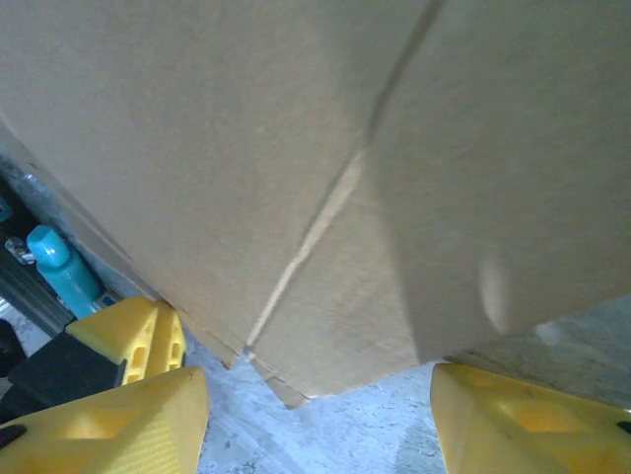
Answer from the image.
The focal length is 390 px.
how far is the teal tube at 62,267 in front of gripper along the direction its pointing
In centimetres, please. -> 21.6 centimetres
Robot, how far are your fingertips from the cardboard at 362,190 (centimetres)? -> 4.9 centimetres
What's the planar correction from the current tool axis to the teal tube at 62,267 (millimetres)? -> Left 217 millimetres, then down 90 millimetres
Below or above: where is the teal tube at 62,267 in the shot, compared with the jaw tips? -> Above
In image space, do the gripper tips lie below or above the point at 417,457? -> Above
